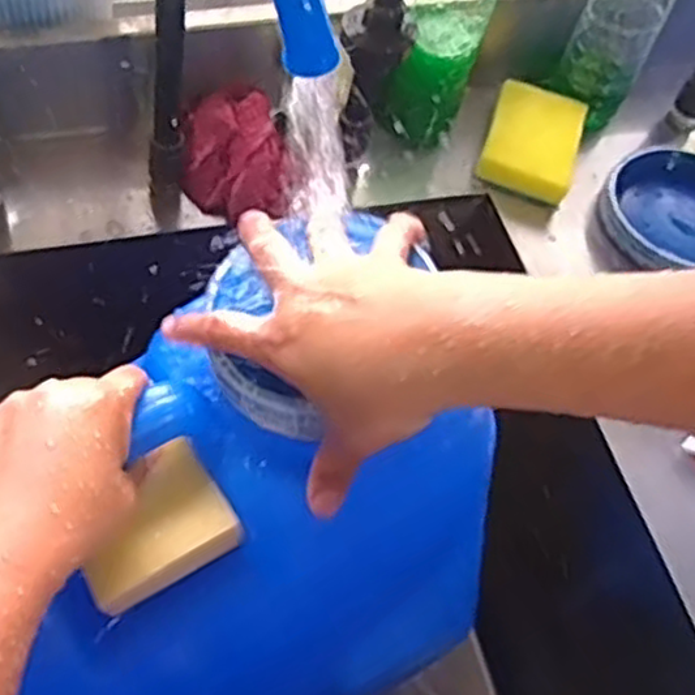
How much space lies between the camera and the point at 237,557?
1.403ft

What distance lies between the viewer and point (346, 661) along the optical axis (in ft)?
2.023

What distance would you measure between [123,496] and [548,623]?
1.702ft

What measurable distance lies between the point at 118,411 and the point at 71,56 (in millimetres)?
352

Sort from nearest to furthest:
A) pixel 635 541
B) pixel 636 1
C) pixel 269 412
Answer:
pixel 269 412, pixel 635 541, pixel 636 1

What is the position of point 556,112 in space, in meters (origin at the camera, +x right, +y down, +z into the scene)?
(0.174, -0.200, 0.746)

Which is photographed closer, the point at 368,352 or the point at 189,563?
the point at 368,352

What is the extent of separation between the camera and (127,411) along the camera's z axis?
39.9cm

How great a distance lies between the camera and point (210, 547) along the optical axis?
0.420 metres

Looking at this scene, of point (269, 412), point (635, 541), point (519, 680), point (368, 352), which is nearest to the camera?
point (368, 352)

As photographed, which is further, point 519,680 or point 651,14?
point 519,680

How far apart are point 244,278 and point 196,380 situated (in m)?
0.059

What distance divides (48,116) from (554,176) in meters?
0.406

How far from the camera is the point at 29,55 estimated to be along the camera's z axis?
60.1 cm

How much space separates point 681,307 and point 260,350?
0.569 ft

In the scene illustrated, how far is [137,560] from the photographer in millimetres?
413

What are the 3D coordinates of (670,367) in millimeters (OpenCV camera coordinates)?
(105, 5, 309)

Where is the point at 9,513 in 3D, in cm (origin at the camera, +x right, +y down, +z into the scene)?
(-14.1, 6.9, 35.1)

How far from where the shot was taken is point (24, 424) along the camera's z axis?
376 mm

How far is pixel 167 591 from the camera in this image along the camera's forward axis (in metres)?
0.419

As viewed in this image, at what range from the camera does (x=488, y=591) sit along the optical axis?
86.3cm

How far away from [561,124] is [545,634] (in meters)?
0.433

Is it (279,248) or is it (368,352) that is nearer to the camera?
(368,352)
